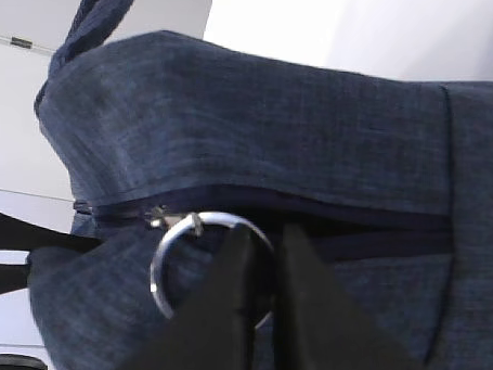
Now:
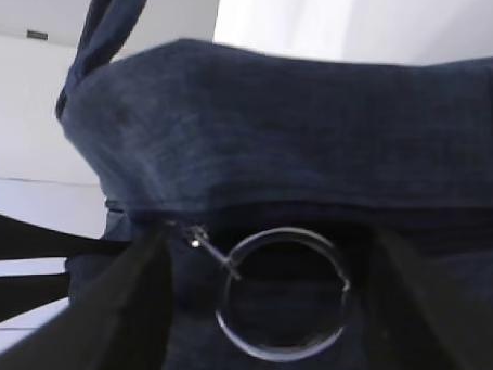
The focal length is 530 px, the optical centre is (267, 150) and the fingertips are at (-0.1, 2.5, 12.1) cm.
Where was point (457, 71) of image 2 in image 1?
[415, 85]
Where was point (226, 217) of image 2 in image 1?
[188, 197]
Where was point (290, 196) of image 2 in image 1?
[252, 183]
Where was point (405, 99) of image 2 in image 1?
[365, 105]
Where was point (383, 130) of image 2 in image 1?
[342, 133]
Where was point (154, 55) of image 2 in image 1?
[135, 42]
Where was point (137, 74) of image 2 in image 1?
[118, 59]
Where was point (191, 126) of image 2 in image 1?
[164, 109]
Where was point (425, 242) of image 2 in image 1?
[374, 241]
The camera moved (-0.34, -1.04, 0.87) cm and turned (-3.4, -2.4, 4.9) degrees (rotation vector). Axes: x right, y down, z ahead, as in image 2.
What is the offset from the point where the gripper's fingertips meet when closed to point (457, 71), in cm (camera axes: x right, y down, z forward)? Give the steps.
In image 1: (415, 85)
Lens distortion: small
With the camera's turn undone = (415, 85) rotated by (3.4, 2.4, -4.9) degrees = (433, 38)
Shift in y = 38 - 71 = -33 px
Pixels from centre = 38 - 150 = -112 px
Depth = (focal length × move down - pixels from centre × move ahead) / shift = (530 × (-1.04) - (-112) × 0.87) / (-33) = (-551.2 - (-97.44)) / (-33) = -453.76 / (-33) = 13.8 cm
Right of the camera = (x - centre x) × depth / focal length = (457 - 267) × 13.8 / 530 = 4.9 cm
Down from the camera = (y - centre y) × depth / focal length = (71 - 150) × 13.8 / 530 = -2.1 cm
Offset = (right, down, depth) - fingertips = (4.9, -2.1, 13.8) - (-0.1, 2.5, 12.1) = (5.0, -4.6, 1.7) cm
Is that point where the fingertips would close? no
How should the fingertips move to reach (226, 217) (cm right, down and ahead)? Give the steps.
In image 1: (188, 197)
Lens distortion: small
With the camera's turn undone = (188, 197) rotated by (3.4, 2.4, -4.9) degrees = (214, 171)
Shift in y = 171 - 217 = -46 px
Pixels from centre = 171 - 150 = 21 px
Depth = (focal length × move down - pixels from centre × move ahead) / shift = (530 × (-1.04) - 21 × 0.87) / (-46) = (-551.2 - 18.27) / (-46) = -569.47 / (-46) = 12.4 cm
Right of the camera = (x - centre x) × depth / focal length = (226 - 267) × 12.4 / 530 = -1.0 cm
Down from the camera = (y - centre y) × depth / focal length = (217 - 150) × 12.4 / 530 = 1.6 cm
Offset = (right, down, depth) - fingertips = (-1.0, 1.6, 12.4) - (-0.1, 2.5, 12.1) = (-0.9, -0.9, 0.3) cm
Is that point where the fingertips would close? maybe
